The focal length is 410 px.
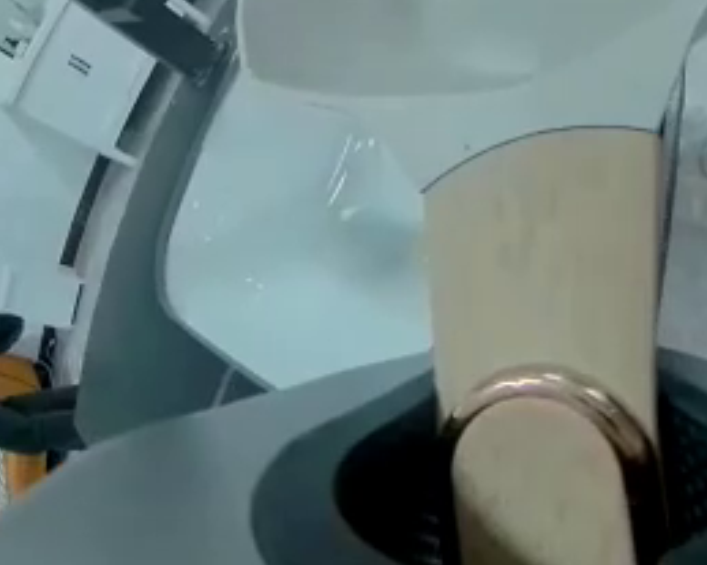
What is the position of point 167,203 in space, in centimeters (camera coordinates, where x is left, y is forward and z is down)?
(18.1, 41.7, -6.7)

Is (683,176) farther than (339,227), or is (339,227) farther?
(683,176)

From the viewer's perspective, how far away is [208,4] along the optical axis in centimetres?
244.6

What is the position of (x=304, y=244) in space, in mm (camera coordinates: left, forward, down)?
(38, 336, -28)

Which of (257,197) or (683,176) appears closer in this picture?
(257,197)

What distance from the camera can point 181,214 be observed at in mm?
407

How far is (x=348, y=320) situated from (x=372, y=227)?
0.239ft

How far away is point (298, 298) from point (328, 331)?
0.117 feet

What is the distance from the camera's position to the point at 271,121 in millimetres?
369

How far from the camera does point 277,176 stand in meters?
0.359

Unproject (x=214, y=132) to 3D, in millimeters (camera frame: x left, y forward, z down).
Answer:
(139, 398, -133)

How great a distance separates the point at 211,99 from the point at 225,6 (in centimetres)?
14.0

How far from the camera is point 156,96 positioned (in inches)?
96.45

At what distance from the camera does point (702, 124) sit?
0.635 meters

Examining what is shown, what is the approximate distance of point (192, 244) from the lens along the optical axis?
1.290ft

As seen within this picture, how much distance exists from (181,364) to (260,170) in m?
0.168

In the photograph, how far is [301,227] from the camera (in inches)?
13.41

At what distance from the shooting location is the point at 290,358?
11.91 inches

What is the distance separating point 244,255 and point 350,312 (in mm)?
109

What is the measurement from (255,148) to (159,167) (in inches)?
5.11
